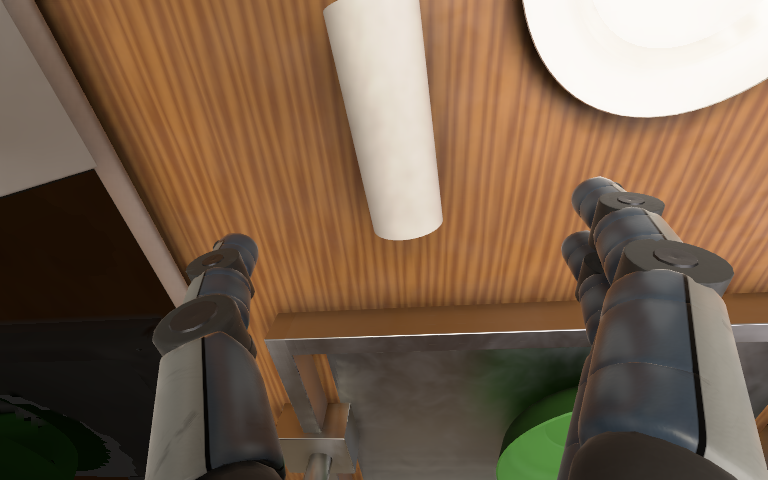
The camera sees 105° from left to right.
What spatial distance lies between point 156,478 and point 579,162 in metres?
0.358

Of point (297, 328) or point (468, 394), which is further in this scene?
point (468, 394)

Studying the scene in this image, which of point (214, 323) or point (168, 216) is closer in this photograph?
point (214, 323)

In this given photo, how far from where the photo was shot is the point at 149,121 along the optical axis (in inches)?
11.81

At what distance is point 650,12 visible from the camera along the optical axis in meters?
0.232

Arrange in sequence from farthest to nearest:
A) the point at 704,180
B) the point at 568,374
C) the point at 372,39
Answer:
1. the point at 568,374
2. the point at 704,180
3. the point at 372,39

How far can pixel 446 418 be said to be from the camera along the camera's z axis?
520 millimetres

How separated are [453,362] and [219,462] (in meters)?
0.447

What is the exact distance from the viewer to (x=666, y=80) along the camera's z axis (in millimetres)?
244

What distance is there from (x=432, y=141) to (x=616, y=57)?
0.161 metres

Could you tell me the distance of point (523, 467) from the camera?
53.0cm

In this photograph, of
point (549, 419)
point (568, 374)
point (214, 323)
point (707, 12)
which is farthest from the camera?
point (568, 374)

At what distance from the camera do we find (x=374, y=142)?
0.762ft

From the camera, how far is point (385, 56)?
0.202m

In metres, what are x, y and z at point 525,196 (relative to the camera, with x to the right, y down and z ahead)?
(0.151, -0.046, 0.315)

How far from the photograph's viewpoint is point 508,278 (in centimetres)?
36.8

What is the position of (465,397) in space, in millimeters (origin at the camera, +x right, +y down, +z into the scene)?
(134, 259, 488)

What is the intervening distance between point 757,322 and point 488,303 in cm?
27.4

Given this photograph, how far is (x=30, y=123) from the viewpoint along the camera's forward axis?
0.226 meters

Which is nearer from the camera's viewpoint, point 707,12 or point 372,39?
point 372,39

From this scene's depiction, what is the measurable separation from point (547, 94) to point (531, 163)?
62mm

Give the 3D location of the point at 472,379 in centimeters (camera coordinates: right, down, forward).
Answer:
(13.9, 21.9, 46.5)

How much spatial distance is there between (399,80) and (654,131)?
251mm
